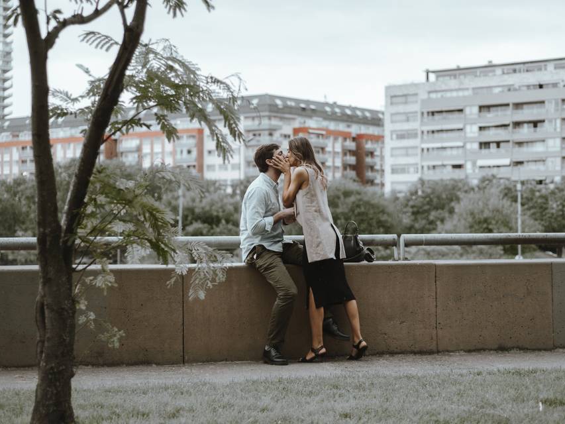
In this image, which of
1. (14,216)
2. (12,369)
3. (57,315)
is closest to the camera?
(57,315)

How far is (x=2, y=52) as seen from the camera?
758 cm

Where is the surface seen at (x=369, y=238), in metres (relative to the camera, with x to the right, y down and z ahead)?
(0.85, 0.25, 7.93)

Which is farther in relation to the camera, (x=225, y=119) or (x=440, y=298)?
(x=440, y=298)

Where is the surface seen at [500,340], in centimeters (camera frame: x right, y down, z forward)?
(213, 125, 799)

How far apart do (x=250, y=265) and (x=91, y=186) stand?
3249 mm

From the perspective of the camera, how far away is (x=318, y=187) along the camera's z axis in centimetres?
761

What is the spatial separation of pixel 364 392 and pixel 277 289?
70.3 inches

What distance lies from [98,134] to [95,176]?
0.82 feet

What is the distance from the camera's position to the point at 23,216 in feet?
246

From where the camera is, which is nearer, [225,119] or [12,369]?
[225,119]

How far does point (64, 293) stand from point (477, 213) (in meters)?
71.1

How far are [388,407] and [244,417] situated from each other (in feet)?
3.12

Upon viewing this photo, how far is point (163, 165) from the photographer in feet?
16.1

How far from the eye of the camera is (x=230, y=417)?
5.01 meters

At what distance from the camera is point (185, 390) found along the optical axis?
19.4 ft

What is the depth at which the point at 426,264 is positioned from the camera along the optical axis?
793 centimetres

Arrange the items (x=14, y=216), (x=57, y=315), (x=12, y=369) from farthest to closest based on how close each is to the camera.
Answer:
(x=14, y=216) > (x=12, y=369) > (x=57, y=315)

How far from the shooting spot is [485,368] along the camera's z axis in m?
7.07

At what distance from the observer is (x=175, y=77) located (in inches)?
193

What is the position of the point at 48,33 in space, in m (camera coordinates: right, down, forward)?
(-1.22, -0.93, 4.30)

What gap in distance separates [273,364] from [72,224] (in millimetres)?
3361

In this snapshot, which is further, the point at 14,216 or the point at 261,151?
the point at 14,216
